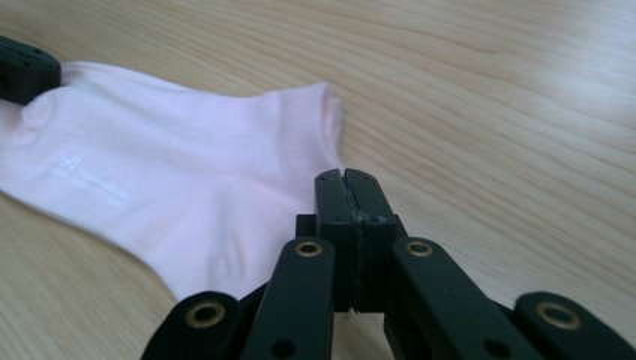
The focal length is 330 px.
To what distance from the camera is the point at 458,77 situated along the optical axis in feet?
0.483

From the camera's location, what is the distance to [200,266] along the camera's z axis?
94mm

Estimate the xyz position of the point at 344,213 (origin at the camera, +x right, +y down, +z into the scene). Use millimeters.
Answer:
(6, 8, 78)

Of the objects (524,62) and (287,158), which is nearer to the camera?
(287,158)

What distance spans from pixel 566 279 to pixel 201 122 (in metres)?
0.140

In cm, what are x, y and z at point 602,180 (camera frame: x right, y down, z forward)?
(10.1, 0.0, 11.4)

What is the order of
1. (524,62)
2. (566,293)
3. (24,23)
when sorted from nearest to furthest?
(566,293)
(524,62)
(24,23)

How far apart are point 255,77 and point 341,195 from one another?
102 mm

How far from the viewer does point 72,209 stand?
127 millimetres

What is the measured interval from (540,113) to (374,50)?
0.079 meters

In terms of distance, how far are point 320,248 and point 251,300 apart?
17 millimetres

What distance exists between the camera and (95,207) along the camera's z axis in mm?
118

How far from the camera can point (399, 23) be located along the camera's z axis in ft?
0.561

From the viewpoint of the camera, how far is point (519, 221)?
0.364 feet

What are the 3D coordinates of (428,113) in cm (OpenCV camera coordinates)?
(4.7, -2.8, 13.9)

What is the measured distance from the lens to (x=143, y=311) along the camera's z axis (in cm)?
11.1

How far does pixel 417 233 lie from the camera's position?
113 millimetres

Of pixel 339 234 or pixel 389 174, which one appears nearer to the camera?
pixel 339 234

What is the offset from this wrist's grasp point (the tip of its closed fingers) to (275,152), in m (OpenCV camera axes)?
(-0.024, -0.016, 0.002)

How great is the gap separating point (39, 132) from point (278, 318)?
0.493 ft

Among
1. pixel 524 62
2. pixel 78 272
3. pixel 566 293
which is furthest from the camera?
pixel 524 62

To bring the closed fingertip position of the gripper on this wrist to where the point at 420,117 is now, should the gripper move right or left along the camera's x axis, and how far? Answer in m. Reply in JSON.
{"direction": "right", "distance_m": 0.035}

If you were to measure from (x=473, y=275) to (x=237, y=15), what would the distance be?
18.3cm

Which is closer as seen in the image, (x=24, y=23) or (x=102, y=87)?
(x=102, y=87)

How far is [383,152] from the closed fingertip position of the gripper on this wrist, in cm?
3.1

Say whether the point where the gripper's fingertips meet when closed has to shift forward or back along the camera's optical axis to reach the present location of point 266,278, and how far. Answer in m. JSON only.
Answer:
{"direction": "back", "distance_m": 0.022}

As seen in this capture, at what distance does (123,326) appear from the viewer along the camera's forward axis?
0.109 meters
